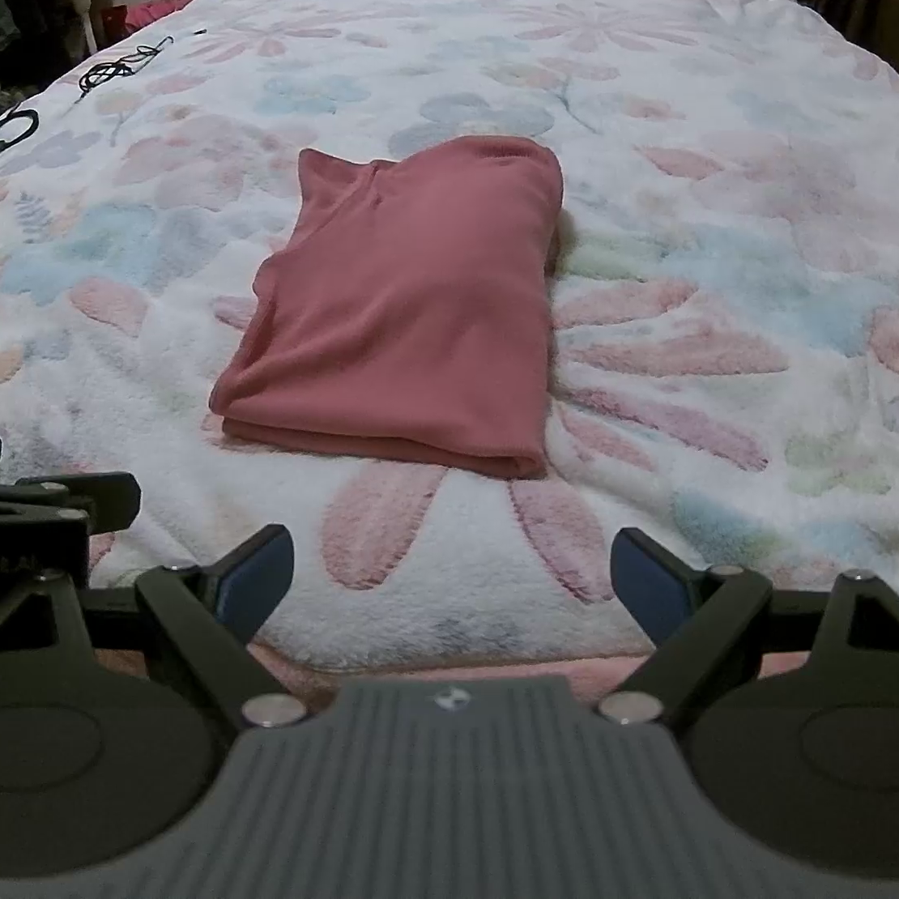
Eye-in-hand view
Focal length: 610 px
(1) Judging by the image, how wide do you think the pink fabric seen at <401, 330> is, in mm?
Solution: My estimate is 174 millimetres.
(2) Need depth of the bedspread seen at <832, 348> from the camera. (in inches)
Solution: It's about 13.1 inches away.
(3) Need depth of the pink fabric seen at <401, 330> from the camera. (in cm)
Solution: It's about 32.4 centimetres away.
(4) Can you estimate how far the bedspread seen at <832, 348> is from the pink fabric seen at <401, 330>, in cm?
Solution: About 27.0 centimetres, straight-line.
